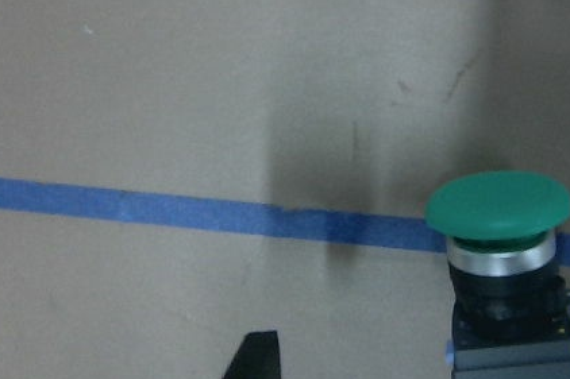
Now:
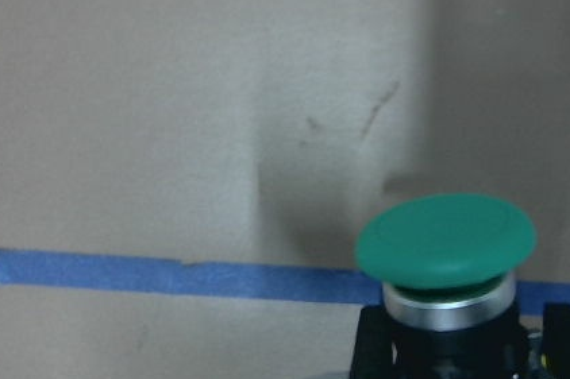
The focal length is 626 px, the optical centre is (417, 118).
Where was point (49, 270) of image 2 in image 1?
[167, 212]
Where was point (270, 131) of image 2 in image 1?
[365, 92]
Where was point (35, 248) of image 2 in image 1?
[156, 192]
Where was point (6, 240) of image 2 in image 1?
[131, 184]
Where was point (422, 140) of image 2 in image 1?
[501, 103]
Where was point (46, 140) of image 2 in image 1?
[170, 97]
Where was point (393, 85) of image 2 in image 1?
[477, 52]
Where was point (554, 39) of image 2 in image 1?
out of view
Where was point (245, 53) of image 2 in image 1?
[345, 21]
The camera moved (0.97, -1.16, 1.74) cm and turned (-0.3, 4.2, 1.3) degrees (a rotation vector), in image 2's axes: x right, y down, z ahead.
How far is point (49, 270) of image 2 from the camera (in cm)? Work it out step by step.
Match in image 1: (167, 212)
Lens distortion: small
With the camera's turn undone = (167, 212) rotated by (0.3, -4.2, -1.3) degrees = (115, 218)
Disparity in x = 115 - 49 = 66 px
Pixels from centre = 115 - 417 = -302 px
Depth = (focal length · move right - pixels from centre · move ahead) / disparity = (626 · 0.97 - (-302) · 1.74) / 66 = (607.22 - (-525.48)) / 66 = 1132.7 / 66 = 17.2 cm
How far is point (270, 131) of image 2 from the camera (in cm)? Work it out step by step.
Match in image 1: (365, 92)
Lens distortion: small
With the camera's turn undone = (365, 92) rotated by (0.3, -4.2, -1.3) degrees = (318, 90)
Disparity in x = 318 - 270 = 48 px
Pixels from centre = 318 - 417 = -99 px
Depth = (focal length · move right - pixels from centre · move ahead) / disparity = (626 · 0.97 - (-99) · 1.74) / 48 = (607.22 - (-172.26)) / 48 = 779.48 / 48 = 16.2 cm
